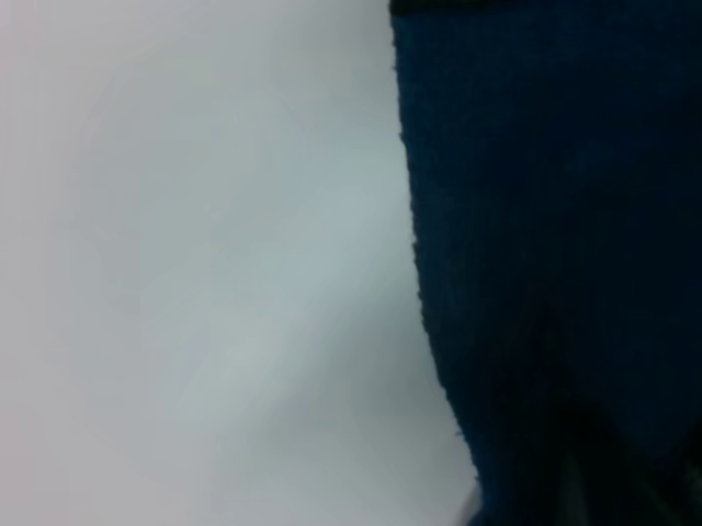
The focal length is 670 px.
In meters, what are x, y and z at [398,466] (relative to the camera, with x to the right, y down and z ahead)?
(0.011, 0.041, 0.140)

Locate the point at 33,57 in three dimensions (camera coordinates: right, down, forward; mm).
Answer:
(-59, -40, 127)

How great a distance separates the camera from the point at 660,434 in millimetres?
119

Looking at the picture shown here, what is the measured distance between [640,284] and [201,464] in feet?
0.313

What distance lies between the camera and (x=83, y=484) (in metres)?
0.148

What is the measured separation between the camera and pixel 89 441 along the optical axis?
0.478ft

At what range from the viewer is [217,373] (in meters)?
0.139

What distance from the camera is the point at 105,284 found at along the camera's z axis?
13.7 centimetres

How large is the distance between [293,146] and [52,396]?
75 millimetres

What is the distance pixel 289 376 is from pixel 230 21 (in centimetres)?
7.0

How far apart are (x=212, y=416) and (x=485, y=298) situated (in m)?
0.062

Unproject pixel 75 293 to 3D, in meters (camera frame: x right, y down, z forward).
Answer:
(-0.055, 0.005, 0.138)

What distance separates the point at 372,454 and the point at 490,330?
0.038 m

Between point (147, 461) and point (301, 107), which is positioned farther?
point (147, 461)

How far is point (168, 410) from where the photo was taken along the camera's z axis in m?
0.142

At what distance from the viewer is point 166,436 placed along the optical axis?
143 mm

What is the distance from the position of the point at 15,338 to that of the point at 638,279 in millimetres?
124

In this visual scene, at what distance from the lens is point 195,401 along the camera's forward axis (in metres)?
0.141

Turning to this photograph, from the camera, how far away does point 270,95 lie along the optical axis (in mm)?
125

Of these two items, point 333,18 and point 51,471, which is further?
point 51,471
